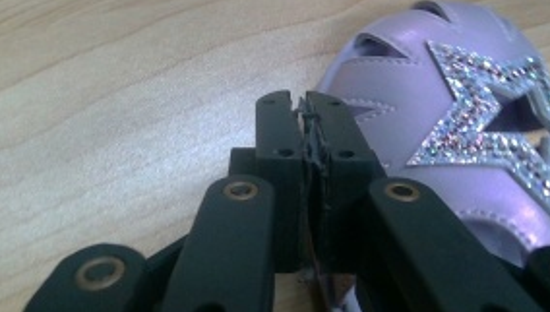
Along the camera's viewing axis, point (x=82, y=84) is 123 mm out.
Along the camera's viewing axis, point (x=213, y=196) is 74 mm out.
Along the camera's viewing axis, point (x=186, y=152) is 125 mm out.
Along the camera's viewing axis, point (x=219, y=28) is 136 mm out.
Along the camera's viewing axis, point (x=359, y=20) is 148 mm out.
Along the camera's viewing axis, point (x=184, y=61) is 131 mm out.
